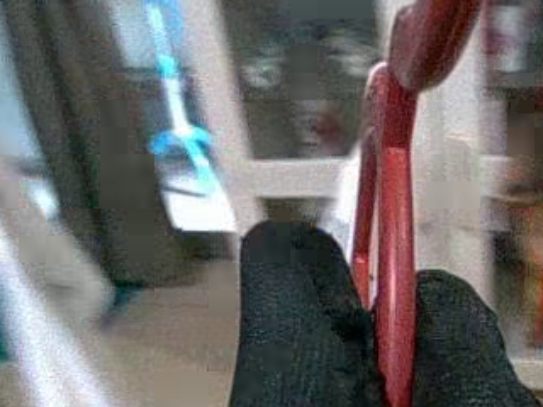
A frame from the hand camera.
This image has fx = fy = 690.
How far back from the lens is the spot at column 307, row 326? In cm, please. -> 7.1 centimeters.
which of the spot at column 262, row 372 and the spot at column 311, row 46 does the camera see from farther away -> The spot at column 311, row 46.
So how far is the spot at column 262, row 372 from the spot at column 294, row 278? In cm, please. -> 1.7 centimeters.
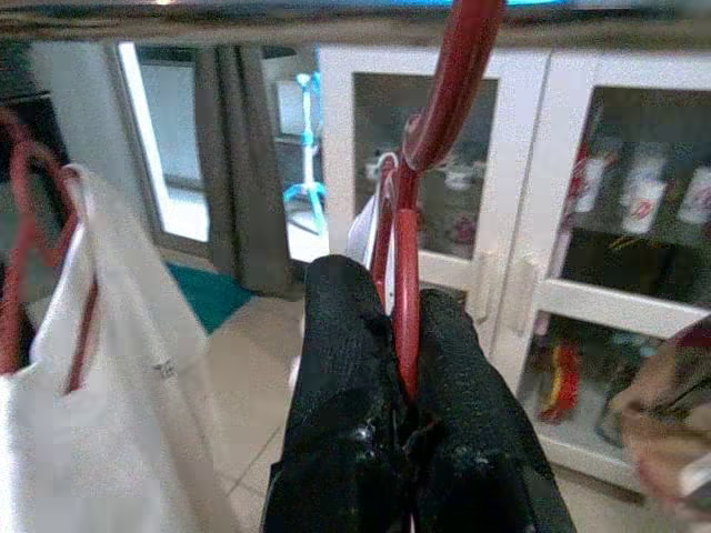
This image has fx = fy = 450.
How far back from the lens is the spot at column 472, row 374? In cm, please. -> 6.6 centimeters.
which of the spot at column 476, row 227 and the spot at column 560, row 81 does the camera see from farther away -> The spot at column 476, row 227.
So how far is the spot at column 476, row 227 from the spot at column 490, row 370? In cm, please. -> 78.1 centimeters.
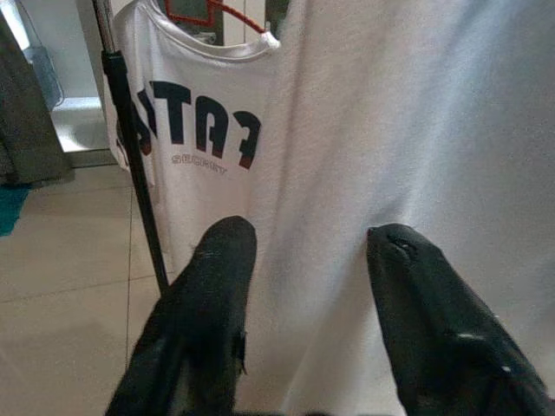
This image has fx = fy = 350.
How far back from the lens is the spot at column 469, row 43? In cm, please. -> 8.1 centimeters.
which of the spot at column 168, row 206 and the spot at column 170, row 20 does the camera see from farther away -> The spot at column 168, row 206.
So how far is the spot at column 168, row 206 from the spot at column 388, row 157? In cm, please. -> 65.0 centimeters.
